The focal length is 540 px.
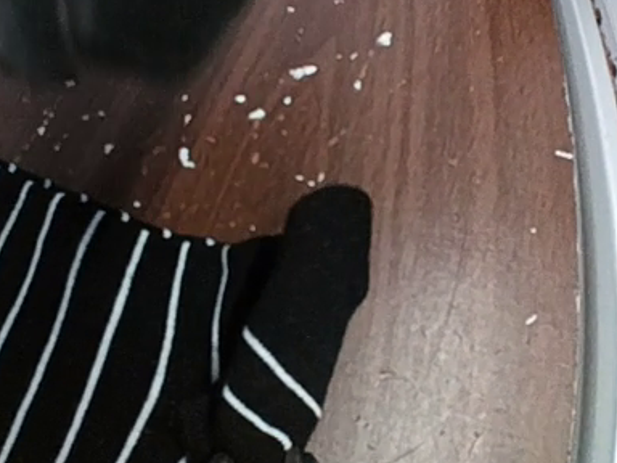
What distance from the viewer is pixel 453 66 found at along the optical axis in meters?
0.167

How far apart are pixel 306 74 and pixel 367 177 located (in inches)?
1.54

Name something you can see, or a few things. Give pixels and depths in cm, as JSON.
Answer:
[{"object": "striped sock", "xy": [4, 314], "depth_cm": 10.7}]

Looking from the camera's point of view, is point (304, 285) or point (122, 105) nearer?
point (304, 285)

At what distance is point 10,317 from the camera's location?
0.107 metres

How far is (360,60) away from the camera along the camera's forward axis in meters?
0.162

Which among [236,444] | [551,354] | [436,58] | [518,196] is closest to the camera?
[236,444]

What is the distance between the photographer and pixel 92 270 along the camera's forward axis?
0.116 meters

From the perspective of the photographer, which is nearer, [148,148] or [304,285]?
[304,285]

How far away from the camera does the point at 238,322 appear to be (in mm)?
116

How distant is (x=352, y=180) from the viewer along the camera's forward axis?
0.140 meters

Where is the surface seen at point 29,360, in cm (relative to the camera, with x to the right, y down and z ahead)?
(-6.0, 2.9, 10.4)

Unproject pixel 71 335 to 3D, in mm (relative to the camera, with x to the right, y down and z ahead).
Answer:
(-51, 23, 108)

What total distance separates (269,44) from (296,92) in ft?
0.071

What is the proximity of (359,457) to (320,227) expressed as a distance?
5.2 centimetres

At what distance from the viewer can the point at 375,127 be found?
0.150 metres

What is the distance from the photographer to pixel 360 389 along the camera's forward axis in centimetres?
11.5

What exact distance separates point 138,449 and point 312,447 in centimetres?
3.6
